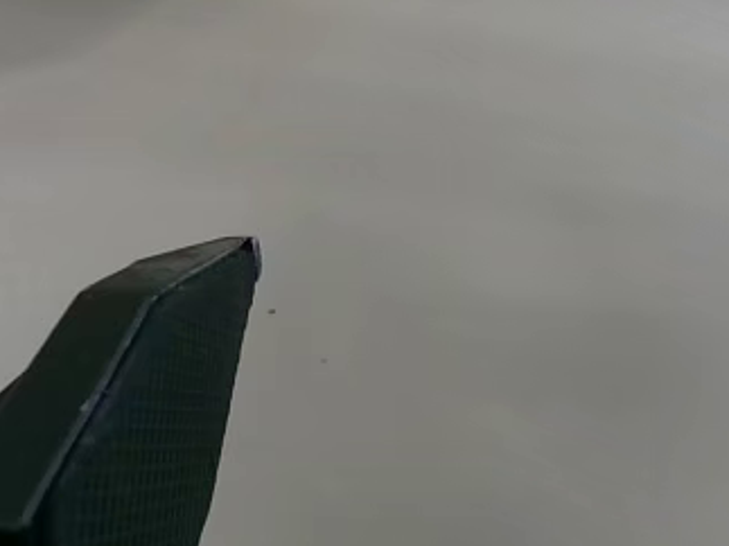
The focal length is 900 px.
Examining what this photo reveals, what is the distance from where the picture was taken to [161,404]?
77mm

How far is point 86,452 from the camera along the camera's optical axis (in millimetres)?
66

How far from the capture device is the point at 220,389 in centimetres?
9.2

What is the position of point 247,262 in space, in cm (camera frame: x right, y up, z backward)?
(-1.3, 0.1, -10.2)

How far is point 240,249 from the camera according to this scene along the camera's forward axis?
101 millimetres

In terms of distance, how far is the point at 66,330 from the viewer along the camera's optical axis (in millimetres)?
75

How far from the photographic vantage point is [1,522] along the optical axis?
0.200 feet

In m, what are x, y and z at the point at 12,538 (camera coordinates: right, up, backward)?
(-0.022, -0.017, -0.061)

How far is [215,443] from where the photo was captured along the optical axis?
3.54 inches

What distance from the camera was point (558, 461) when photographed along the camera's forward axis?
0.14 metres

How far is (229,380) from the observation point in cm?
9.5
